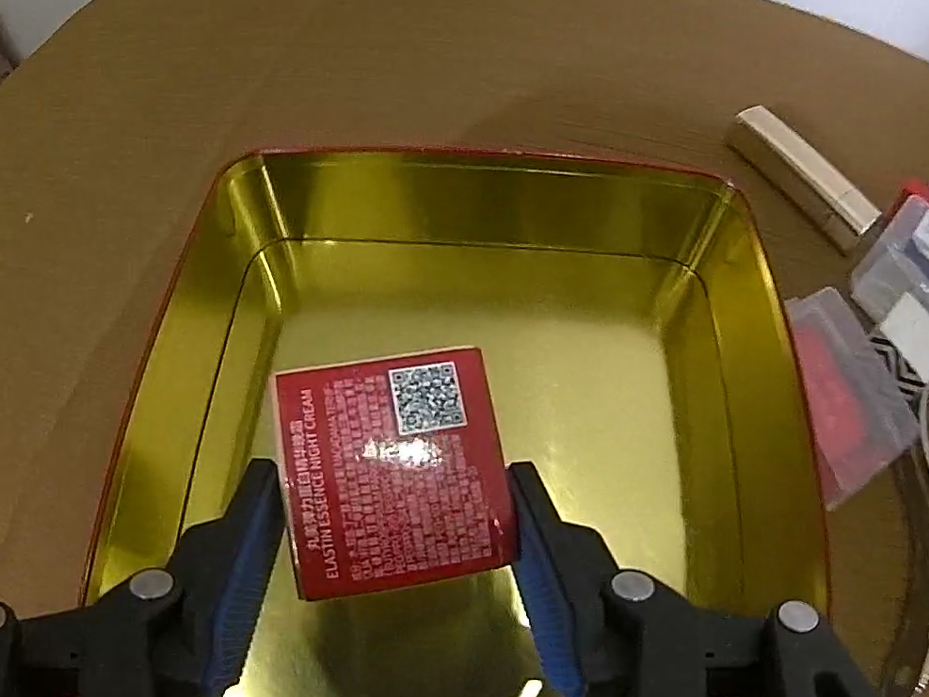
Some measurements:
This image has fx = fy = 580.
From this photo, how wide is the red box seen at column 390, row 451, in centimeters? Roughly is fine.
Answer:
For the red box seen at column 390, row 451, the width is 4 cm.
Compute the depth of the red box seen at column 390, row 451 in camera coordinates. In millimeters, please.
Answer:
The camera is separated from the red box seen at column 390, row 451 by 108 mm.
